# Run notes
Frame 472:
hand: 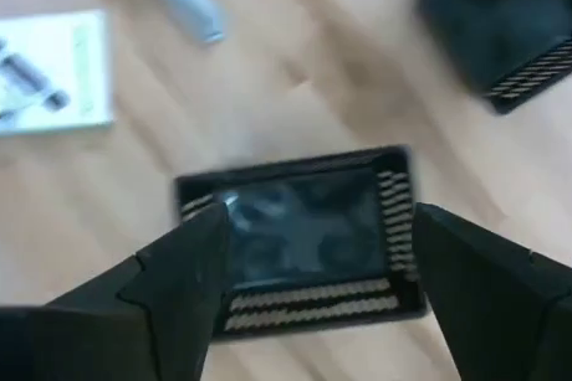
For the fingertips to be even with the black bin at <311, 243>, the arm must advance 17.0 centimeters.
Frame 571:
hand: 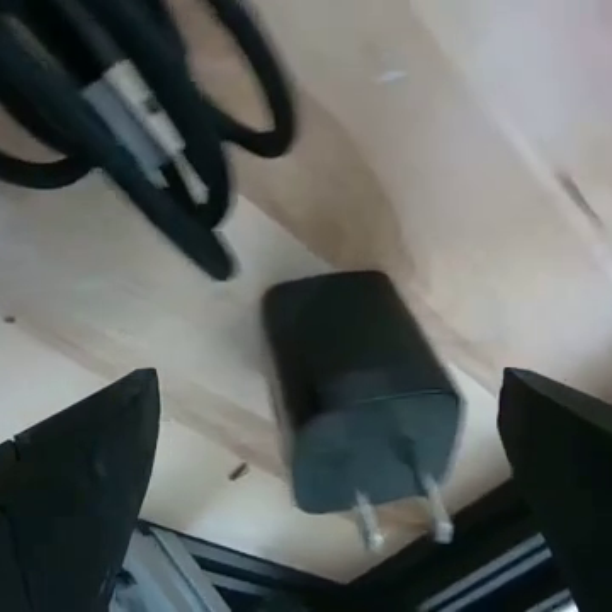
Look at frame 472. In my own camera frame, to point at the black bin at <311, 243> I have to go down.
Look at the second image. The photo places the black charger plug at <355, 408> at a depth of 9.5 centimeters.
